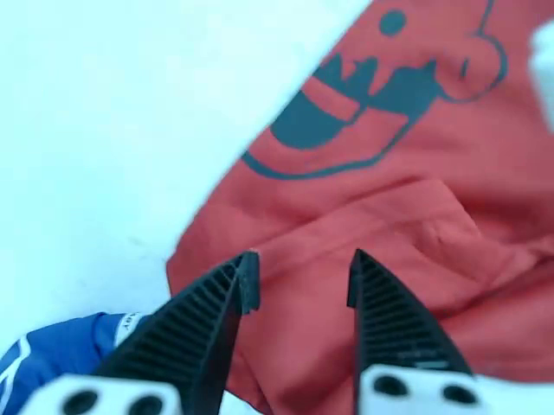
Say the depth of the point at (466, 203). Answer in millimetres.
168 mm
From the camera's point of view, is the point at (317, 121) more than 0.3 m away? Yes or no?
no
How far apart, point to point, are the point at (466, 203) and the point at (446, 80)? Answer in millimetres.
53 mm
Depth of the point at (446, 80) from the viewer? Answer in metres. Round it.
0.17 m
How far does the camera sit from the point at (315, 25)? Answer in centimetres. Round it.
17 cm
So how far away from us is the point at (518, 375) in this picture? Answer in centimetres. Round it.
17 cm
